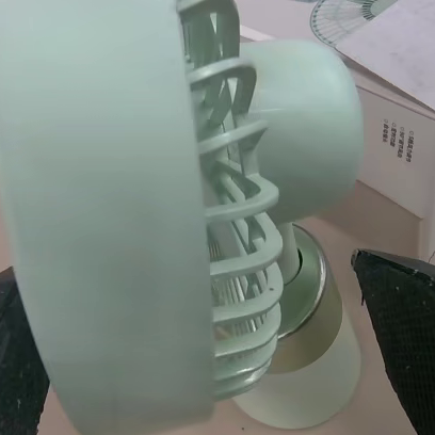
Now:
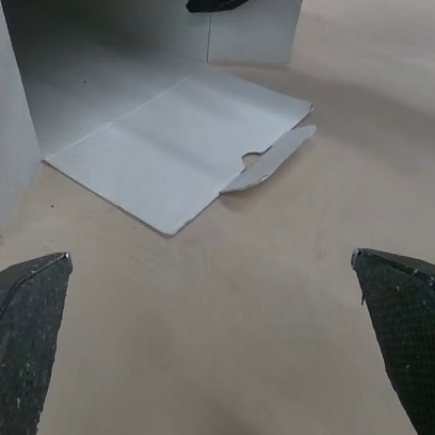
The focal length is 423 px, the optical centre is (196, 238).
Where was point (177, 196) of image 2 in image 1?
out of view
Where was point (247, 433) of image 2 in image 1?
out of view
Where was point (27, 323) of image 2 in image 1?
on the gripper
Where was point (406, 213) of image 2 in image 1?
out of view
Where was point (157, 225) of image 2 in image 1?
out of view
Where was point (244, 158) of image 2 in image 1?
out of view
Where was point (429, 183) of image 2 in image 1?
out of view
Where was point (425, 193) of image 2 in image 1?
out of view
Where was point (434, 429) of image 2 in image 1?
on the gripper
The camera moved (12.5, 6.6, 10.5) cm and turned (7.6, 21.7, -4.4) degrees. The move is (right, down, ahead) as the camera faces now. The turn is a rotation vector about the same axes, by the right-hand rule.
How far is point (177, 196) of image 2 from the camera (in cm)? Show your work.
Match in image 1: out of view, so can't triangulate
Estimated depth ≈ 20.9 cm
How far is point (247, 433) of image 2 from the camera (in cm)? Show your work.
Match in image 1: out of view, so can't triangulate
Estimated depth ≈ 13.2 cm
